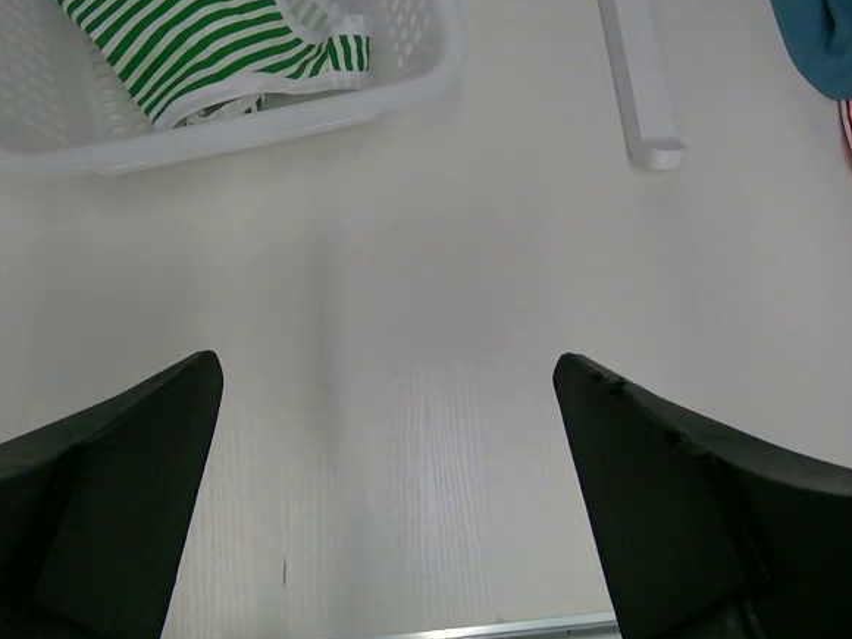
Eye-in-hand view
Q1. Does reaching the white basket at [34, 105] mean moving the hand left or right?
A1. Left

Q2. Please estimate how far the white basket lies ahead of the gripper tips along its pointing axis. A rough figure will do.
A2. Approx. 0.21 meters

